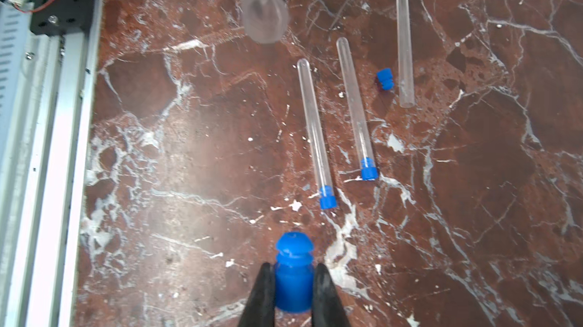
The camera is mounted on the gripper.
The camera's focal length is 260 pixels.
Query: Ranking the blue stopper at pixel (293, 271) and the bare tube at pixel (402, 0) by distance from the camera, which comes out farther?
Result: the bare tube
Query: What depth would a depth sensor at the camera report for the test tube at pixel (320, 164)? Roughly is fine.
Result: 271 mm
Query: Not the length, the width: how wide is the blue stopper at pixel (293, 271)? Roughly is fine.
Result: 13 mm
